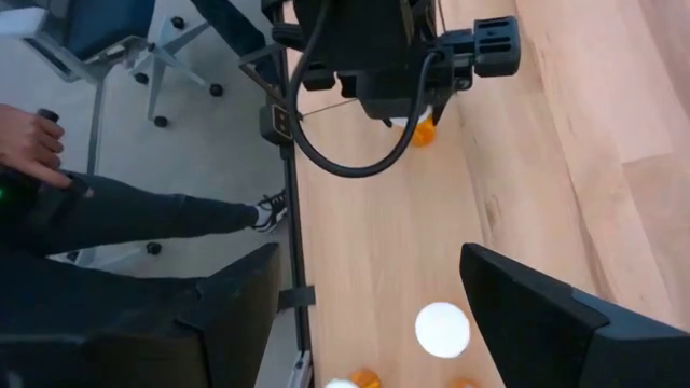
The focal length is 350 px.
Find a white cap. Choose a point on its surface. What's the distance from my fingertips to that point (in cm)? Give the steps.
Where the fingertips would meet: pixel (375, 256), depth ≈ 10.9 cm
White cap: pixel (442, 324), depth ≈ 29.3 cm
Ahead = object depth - fingertip depth = 29.3 - 10.9 = 18.4 cm
Right of the fingertips ≈ 7.4 cm
Down from the fingertips ≈ 8.9 cm
Distance = sqrt(ahead^2 + right^2 + down^2) = sqrt(18.4^2 + 7.4^2 + 8.9^2) = 21.7 cm
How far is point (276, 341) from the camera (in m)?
1.330
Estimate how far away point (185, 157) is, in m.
1.732
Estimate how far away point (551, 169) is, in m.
0.386
